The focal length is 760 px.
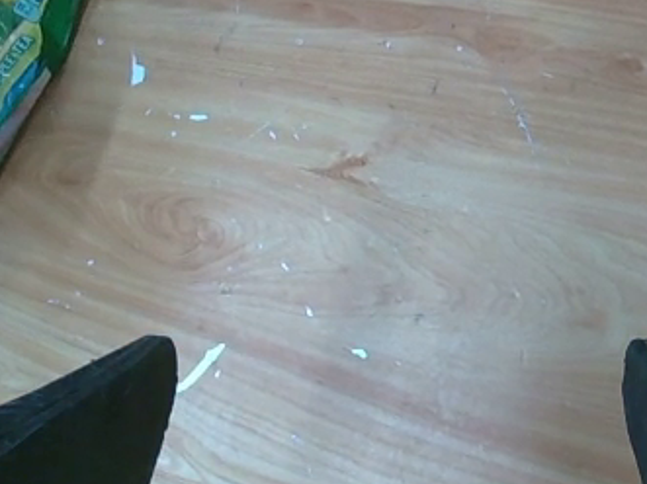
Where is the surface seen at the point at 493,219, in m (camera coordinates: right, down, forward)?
(0.061, -0.008, 0.266)

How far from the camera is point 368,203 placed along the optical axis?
29.0 centimetres

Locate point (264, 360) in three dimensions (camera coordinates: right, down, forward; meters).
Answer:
(-0.022, 0.046, 0.297)

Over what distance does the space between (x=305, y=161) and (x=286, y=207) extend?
2.0 centimetres

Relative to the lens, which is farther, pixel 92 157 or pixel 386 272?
pixel 92 157

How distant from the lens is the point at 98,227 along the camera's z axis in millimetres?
346

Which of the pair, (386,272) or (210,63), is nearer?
(386,272)

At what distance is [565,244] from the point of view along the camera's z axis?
0.253 m

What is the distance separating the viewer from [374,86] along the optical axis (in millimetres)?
297

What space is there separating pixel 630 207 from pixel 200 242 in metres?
0.170

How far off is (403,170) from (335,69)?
0.175 ft

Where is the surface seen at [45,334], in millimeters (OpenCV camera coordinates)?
(-120, 41, 349)

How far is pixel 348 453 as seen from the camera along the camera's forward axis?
275mm

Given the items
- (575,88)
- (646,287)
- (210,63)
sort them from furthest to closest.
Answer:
1. (210,63)
2. (575,88)
3. (646,287)

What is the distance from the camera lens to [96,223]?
347mm

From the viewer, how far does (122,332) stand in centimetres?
33.0

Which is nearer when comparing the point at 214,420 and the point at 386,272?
the point at 386,272

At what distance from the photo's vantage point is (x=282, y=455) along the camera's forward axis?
0.287m

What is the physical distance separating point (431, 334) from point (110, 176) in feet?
0.540

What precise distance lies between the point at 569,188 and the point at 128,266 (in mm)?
187

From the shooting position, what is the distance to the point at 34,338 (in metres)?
0.351

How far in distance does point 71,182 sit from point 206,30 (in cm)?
9.1

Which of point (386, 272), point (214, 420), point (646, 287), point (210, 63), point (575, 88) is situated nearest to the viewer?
point (646, 287)
